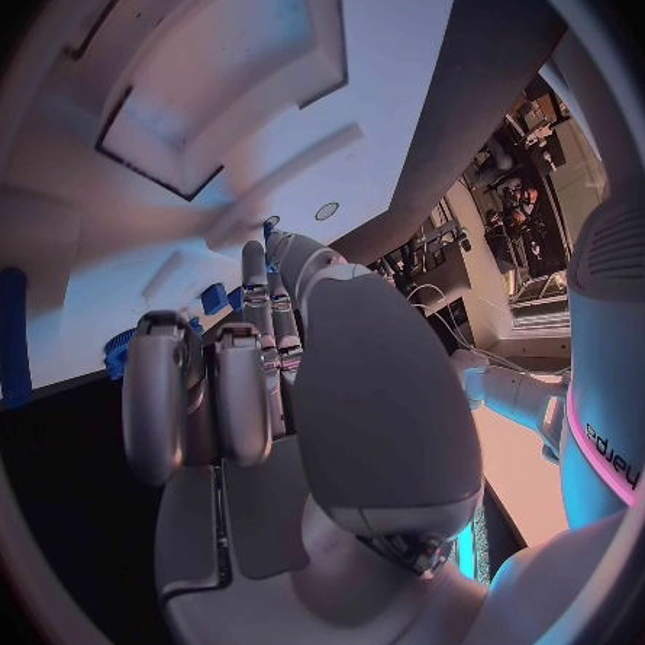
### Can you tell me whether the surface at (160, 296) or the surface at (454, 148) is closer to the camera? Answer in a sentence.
The surface at (160, 296) is closest.

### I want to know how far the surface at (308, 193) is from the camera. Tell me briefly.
Roughly 11.7cm from the viewpoint.

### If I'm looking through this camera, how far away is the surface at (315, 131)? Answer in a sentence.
The surface at (315, 131) sits about 7.9cm away.

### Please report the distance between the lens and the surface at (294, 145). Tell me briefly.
Approximately 8.2cm.

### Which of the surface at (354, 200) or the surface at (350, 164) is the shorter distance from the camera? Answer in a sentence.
That's the surface at (350, 164).

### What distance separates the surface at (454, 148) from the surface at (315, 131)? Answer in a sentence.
The distance is about 18.5cm.

